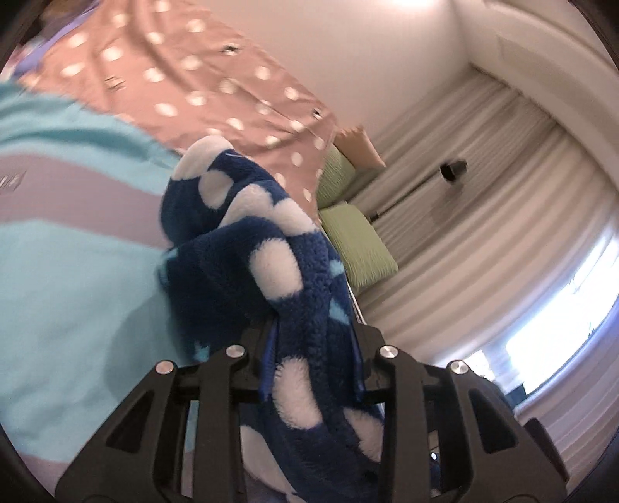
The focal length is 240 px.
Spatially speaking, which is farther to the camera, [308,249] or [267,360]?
[308,249]

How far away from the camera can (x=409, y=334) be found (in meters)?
1.31

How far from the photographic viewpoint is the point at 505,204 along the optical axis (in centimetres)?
104.8

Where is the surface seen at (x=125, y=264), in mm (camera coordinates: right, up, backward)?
(-223, -22, -226)

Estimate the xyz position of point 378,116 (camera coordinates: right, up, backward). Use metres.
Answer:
(0.518, 0.955, -1.515)

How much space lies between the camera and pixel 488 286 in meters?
1.07

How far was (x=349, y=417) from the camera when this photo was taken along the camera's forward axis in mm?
76

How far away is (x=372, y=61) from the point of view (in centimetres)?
111.3

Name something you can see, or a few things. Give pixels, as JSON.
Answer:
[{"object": "bed", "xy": [58, 271]}]

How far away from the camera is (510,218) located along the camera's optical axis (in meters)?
1.02

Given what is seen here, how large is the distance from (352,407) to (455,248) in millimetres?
1445

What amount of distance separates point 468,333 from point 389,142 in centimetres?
144.6

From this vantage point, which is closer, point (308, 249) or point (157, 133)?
point (308, 249)

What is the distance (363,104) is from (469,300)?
1422 millimetres

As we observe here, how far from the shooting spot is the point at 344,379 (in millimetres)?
83

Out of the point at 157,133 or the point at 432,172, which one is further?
the point at 432,172

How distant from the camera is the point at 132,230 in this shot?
27.1cm

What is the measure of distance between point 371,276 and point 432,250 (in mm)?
447
